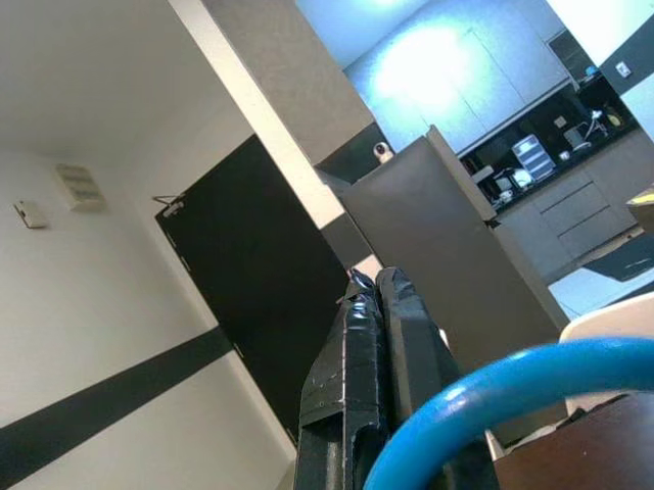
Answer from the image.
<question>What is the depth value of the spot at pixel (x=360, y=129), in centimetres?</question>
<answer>Somewhere near 148.0cm.</answer>
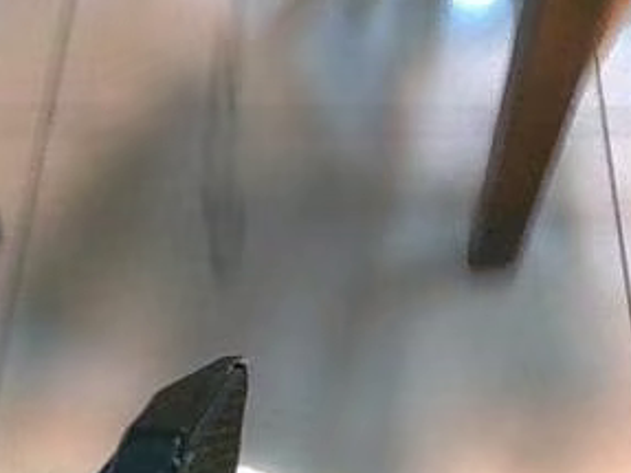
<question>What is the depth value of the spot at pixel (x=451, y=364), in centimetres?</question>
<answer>Somewhere near 82.8cm.</answer>
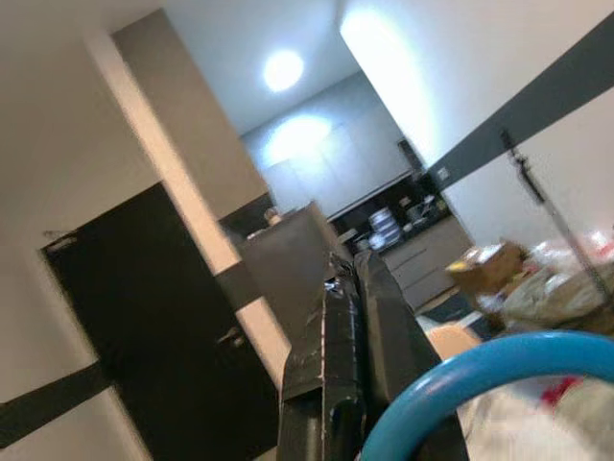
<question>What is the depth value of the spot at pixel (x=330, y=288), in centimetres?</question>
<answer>Somewhere near 8.1cm.</answer>
